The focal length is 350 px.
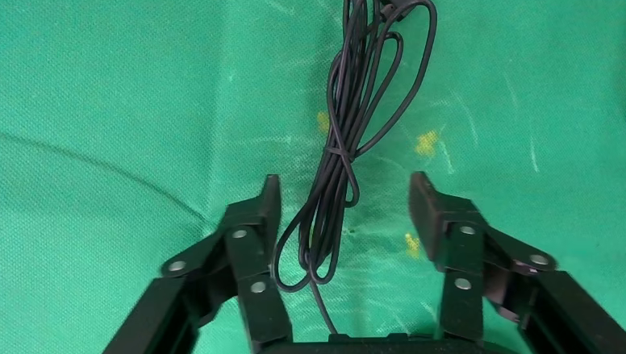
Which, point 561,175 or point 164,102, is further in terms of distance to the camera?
point 561,175

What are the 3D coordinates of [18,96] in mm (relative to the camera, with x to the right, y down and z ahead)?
(-124, -34, 150)

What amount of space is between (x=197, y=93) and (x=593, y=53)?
0.743ft

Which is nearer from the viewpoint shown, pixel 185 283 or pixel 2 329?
pixel 185 283

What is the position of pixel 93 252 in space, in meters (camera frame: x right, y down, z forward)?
(-0.101, 0.035, 0.165)

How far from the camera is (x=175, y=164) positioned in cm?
16.6

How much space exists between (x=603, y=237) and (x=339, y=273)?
0.180 meters

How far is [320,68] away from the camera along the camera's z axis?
0.172 meters

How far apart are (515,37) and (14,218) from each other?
26.4cm

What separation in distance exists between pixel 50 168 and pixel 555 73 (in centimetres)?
26.6

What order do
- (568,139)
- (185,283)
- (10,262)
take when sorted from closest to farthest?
1. (185,283)
2. (10,262)
3. (568,139)

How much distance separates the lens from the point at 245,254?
0.104m

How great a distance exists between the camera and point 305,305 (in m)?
0.189

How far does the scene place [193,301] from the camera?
9.9cm

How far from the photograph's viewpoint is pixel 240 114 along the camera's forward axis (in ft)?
0.552

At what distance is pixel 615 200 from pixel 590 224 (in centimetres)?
2.3

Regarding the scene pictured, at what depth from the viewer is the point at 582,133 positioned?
8.23 inches

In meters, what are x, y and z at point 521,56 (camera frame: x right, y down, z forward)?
(0.118, -0.068, 0.194)

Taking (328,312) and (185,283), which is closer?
(185,283)

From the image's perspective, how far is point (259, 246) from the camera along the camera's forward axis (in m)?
0.106

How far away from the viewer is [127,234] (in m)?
0.166

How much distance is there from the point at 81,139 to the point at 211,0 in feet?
0.278

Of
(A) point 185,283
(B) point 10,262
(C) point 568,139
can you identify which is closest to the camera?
(A) point 185,283
